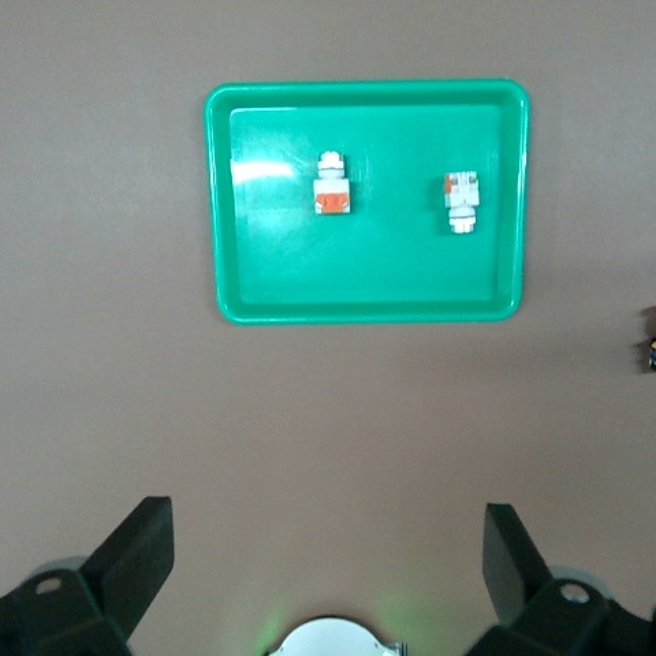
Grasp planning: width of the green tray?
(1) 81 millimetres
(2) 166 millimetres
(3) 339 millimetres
(3) 339 millimetres

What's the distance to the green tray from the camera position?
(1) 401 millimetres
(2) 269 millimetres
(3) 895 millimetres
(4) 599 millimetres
(4) 599 millimetres

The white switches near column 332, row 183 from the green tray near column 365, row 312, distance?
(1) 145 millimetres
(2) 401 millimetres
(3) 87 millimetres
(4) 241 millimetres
(1) 145 millimetres

